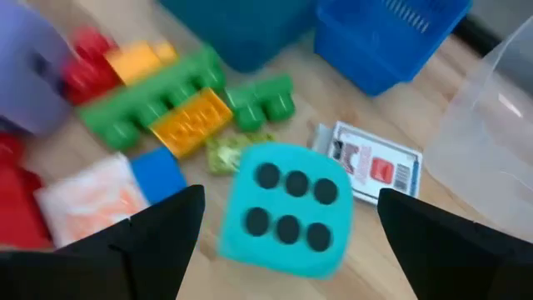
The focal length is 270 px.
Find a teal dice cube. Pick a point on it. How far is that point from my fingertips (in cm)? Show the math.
Where the fingertips would meet: at (293, 198), depth ≈ 10.9 cm
Teal dice cube: at (287, 208), depth ≈ 16.5 cm
Ahead = object depth − fingertip depth = 16.5 − 10.9 = 5.6 cm
Right of the fingertips ≈ 0.2 cm
Down from the fingertips ≈ 1.6 cm
Straight-line distance = √(ahead² + right² + down²) = √(5.6² + 0.2² + 1.6²) = 5.8 cm
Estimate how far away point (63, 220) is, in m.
0.200
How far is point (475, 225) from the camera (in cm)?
7.3
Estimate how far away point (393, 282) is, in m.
0.239
